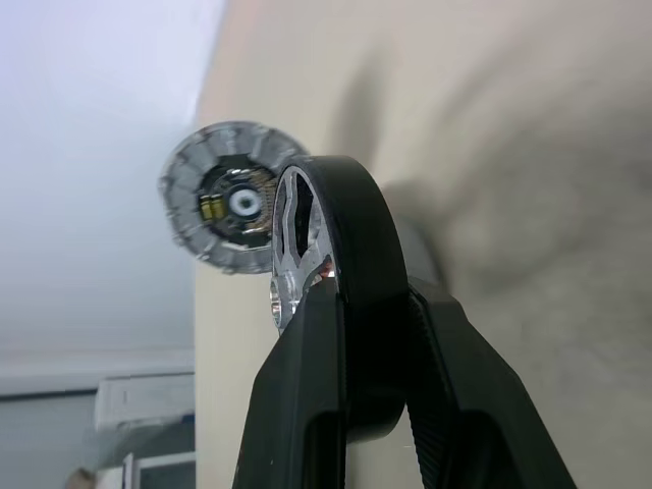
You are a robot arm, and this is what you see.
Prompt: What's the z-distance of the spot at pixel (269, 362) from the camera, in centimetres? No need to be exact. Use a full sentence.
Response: Along the camera's viewing axis, the spot at pixel (269, 362) is 7 cm out.

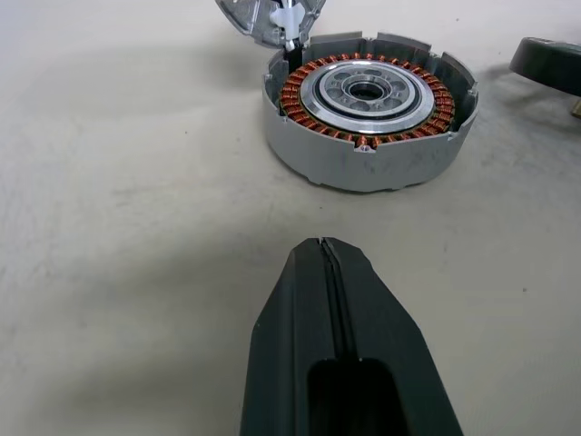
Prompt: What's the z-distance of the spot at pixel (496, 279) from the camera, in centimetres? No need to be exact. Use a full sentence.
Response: Along the camera's viewing axis, the spot at pixel (496, 279) is 12 cm out.

